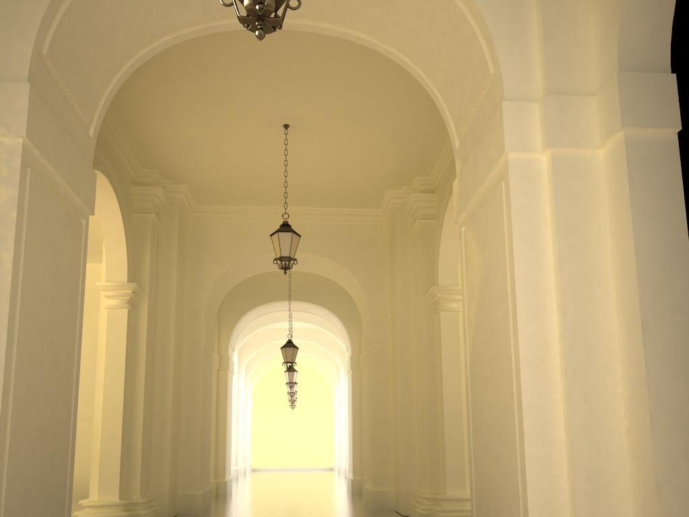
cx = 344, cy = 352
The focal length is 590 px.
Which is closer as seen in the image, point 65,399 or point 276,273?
point 65,399

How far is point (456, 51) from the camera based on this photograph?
17.4 feet

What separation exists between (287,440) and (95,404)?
28.6 metres

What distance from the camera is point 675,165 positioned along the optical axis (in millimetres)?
4203

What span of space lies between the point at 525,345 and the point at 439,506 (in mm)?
6571

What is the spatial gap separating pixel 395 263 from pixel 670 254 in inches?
331

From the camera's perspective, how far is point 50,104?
4736 mm

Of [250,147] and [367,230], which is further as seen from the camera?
[367,230]

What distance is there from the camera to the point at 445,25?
17.2 feet

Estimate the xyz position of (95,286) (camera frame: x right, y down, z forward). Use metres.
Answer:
(-7.24, -1.92, 17.12)

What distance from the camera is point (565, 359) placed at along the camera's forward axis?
13.9ft

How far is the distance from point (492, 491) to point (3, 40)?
202 inches

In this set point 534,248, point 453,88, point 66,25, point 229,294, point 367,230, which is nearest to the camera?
point 534,248

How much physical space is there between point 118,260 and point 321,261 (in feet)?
15.2

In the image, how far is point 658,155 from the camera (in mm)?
4207

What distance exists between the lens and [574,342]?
4.25 meters

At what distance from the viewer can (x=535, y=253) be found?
444 centimetres

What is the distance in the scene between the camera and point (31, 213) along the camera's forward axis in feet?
14.5

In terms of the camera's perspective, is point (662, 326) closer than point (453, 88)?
Yes

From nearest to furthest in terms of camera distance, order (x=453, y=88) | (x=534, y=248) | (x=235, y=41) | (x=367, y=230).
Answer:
(x=534, y=248), (x=453, y=88), (x=235, y=41), (x=367, y=230)

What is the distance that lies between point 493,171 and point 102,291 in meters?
8.28

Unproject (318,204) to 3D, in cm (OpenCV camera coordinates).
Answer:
(-57, -325, 1292)

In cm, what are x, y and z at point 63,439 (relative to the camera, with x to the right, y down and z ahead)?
(-239, 74, 502)
